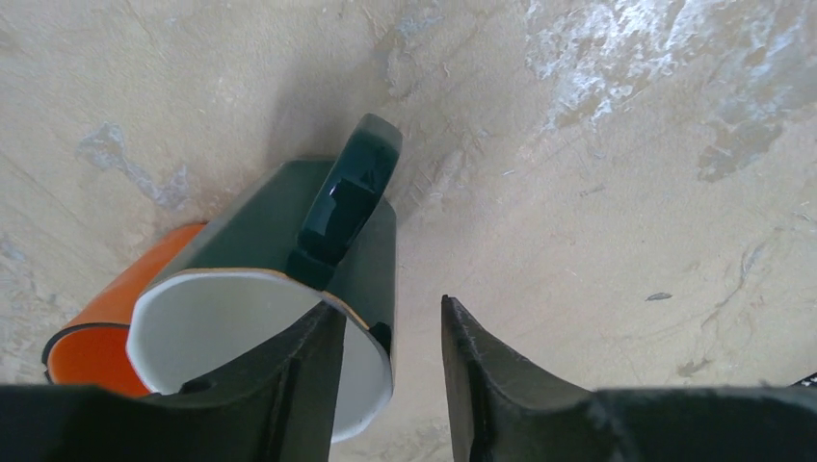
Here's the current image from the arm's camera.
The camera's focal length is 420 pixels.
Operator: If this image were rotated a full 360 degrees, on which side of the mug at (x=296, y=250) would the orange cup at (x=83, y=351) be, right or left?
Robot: left
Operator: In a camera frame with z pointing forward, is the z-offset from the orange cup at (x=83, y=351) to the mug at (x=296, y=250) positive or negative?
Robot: negative
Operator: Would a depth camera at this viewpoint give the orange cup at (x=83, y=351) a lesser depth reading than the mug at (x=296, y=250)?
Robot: no
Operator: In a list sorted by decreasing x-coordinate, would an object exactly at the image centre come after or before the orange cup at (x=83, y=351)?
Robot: before
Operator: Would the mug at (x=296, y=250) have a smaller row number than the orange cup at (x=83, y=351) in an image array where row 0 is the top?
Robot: yes
